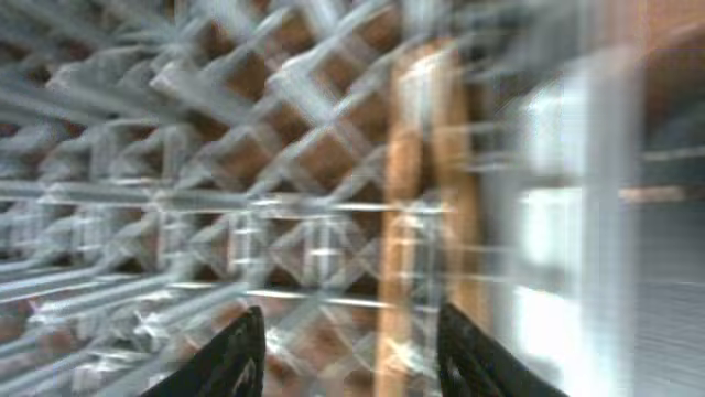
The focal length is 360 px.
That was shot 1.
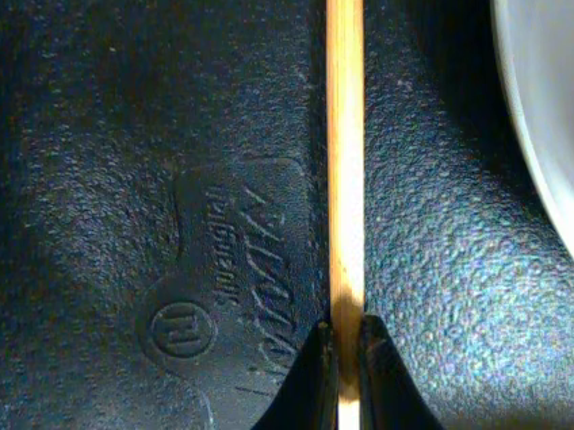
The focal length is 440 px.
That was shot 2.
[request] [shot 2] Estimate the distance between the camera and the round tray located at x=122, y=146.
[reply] I'd estimate 0.089 m.
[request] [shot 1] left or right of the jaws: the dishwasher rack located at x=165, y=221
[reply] From what I can see, left.
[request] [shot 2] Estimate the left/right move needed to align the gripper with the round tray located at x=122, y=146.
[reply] My estimate is 0.046 m left.
